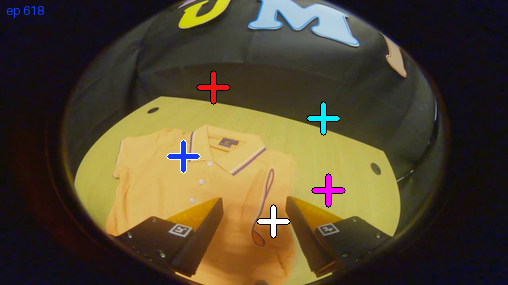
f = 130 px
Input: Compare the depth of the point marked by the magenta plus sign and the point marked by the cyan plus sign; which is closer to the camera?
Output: The point marked by the magenta plus sign
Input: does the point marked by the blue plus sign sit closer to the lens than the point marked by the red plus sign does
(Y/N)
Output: Y
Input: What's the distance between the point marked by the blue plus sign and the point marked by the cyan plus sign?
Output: 0.415 m
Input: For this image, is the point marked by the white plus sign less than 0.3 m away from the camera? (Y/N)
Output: Y
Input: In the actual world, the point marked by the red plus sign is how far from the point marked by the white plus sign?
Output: 0.479 m
